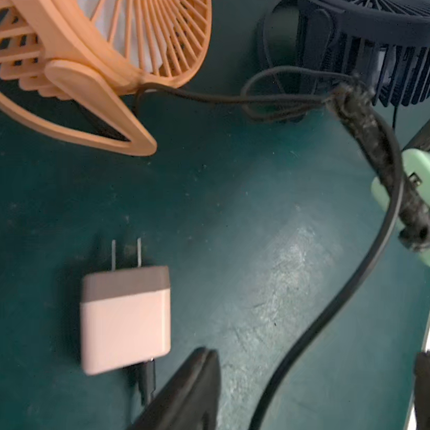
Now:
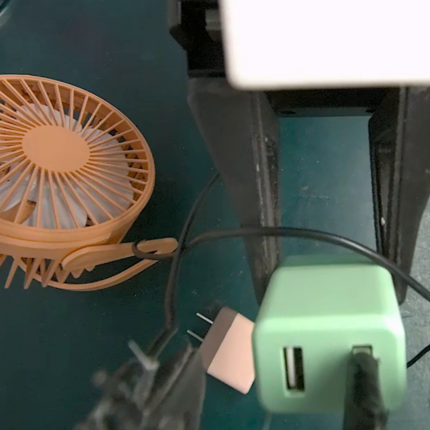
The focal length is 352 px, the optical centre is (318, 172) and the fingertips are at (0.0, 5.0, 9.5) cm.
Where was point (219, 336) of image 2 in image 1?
[123, 289]
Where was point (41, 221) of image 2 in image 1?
out of view
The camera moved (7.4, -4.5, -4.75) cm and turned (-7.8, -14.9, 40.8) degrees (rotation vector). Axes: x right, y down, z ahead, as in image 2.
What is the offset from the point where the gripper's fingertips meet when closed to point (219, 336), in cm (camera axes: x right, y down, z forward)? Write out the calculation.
In image 1: (123, 289)
Lens distortion: small
Without the rotation = (123, 289) rotated by (7.8, 14.9, -40.8) degrees = (320, 292)
Shift in x = 320 - 219 = 101 px
Pixels from centre = 320 - 318 = 2 px
Depth = (focal length * move right - pixels from centre * move ahead) / shift = (352 * 7.4 - 2 * (-4.75)) / 101 = (2604.8 - (-9.5)) / 101 = 2614.3 / 101 = 25.9 cm
Right of the camera ≈ -7.3 cm
Down from the camera ≈ 11.3 cm
From the fingertips = (right, down, depth) - fingertips = (-7.3, 11.3, 25.9) - (0.0, 5.0, 9.5) = (-7.3, 6.3, 16.4) cm
Between the fingers? no
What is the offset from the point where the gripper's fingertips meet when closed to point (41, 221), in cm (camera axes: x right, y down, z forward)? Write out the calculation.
In image 1: out of view, so can't triangulate
Estimated depth ≈ 20.0 cm
Right of the camera = (x - centre x) * depth / focal length = (41 - 318) * 20.0 / 352 = -15.7 cm
Down from the camera = (y - centre y) * depth / focal length = (221 - 172) * 20.0 / 352 = 2.8 cm
From the fingertips = (right, down, depth) - fingertips = (-15.7, 2.8, 20.0) - (0.0, 5.0, 9.5) = (-15.7, -2.2, 10.5) cm
Between the fingers? no
